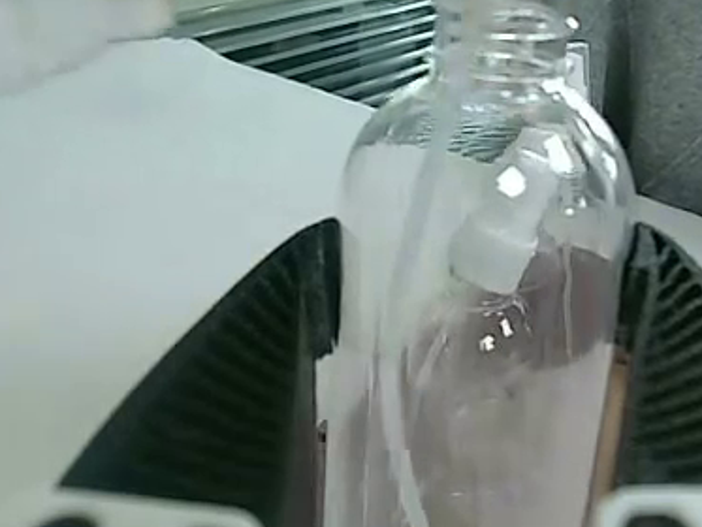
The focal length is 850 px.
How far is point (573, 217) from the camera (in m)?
0.121
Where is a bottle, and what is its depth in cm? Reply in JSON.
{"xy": [471, 364], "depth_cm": 12.3}
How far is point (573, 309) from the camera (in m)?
0.124
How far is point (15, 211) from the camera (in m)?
0.502
